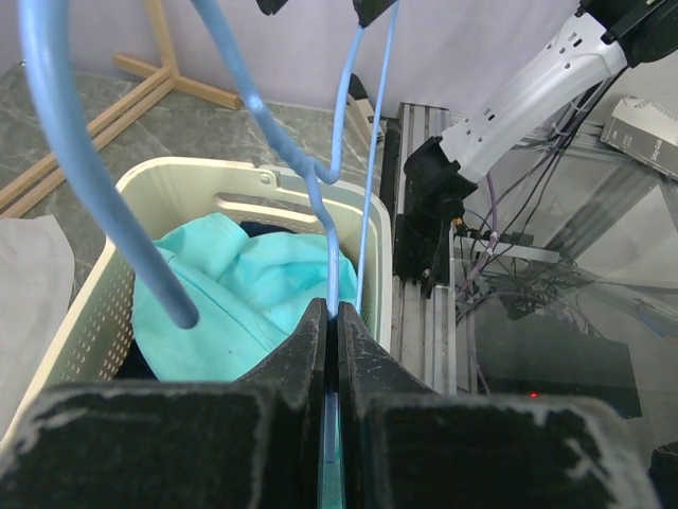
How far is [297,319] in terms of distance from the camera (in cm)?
35.6

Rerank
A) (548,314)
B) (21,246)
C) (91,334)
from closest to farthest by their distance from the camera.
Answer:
(91,334), (21,246), (548,314)

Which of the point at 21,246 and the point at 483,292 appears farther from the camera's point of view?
the point at 483,292

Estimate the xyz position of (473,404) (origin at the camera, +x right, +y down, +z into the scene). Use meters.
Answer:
(0.011, 0.012, 0.033)

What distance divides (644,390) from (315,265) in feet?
3.361

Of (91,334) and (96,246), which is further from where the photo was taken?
(96,246)

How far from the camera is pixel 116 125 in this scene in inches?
26.55

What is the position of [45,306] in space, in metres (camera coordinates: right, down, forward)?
(-0.367, 0.062, 0.514)

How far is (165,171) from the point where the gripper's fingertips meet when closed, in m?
0.333

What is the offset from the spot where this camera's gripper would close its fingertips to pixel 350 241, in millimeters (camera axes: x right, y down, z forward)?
(12, -36, 305)

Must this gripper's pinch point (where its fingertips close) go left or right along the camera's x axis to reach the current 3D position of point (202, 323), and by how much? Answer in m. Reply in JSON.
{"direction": "left", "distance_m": 0.108}

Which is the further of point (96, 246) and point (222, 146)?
point (222, 146)

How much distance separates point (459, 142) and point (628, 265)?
2.749ft

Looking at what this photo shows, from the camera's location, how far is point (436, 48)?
69.3 cm

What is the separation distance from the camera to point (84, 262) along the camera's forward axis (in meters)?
0.556

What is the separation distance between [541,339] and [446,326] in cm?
62.4

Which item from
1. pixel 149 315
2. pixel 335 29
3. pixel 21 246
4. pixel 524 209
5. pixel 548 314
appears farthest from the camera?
pixel 548 314

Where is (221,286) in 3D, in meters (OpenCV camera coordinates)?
(-0.099, 0.025, 0.352)

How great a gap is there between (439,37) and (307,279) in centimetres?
51.4

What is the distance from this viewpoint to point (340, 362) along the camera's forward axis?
92 millimetres

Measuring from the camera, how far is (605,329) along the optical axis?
107.1 centimetres

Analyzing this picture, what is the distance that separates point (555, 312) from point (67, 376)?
1.096 m

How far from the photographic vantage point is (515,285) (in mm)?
1119

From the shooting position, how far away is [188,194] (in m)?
0.442

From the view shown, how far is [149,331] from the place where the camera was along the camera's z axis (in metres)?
0.334

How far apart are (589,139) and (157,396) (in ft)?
3.096

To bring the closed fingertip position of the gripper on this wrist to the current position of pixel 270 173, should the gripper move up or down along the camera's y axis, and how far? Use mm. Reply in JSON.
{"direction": "up", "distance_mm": 102}
